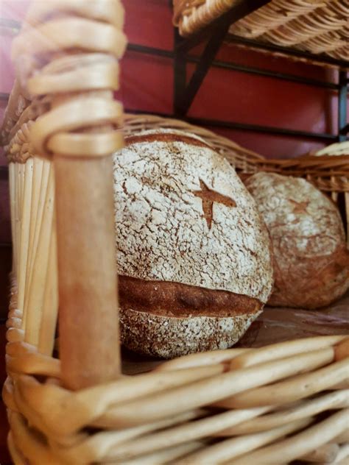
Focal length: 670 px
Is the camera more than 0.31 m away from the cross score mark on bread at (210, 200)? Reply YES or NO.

YES.

